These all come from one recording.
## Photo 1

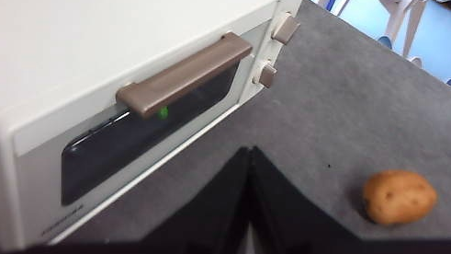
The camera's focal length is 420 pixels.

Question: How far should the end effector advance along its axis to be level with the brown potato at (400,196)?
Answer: Still 30.2 centimetres.

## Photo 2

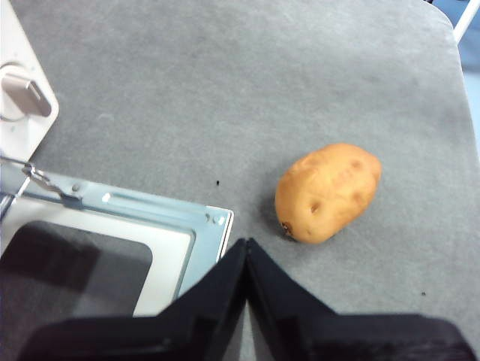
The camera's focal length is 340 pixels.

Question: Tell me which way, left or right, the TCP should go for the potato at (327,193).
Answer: Looks like right.

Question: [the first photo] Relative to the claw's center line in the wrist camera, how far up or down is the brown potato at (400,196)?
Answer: Nudge it 22.9 centimetres down.

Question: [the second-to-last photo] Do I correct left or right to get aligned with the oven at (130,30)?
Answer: Pretty sure it's left.

